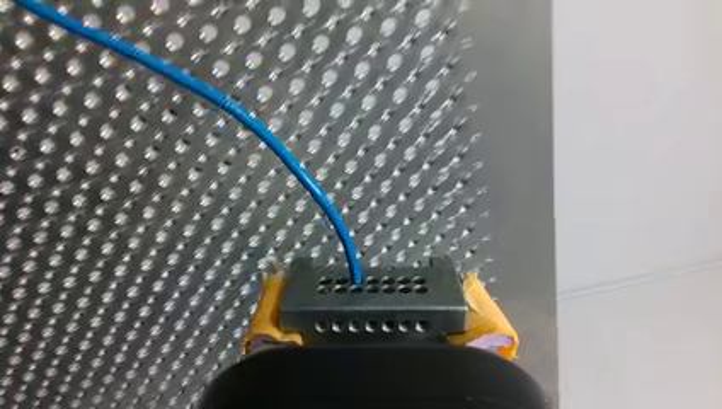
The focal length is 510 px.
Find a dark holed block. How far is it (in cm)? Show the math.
Location: (375, 295)
Opposite edges: (280, 301), (464, 301)
Apparent size = 464 - 280 = 184 px
Actual size ≈ 4.0 cm
Distance = focal length * actual size / apparent size = 510 * 4.0 / 184 = 11.1 cm
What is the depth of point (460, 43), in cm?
30.0
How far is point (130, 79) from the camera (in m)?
0.302
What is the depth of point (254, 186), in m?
0.343
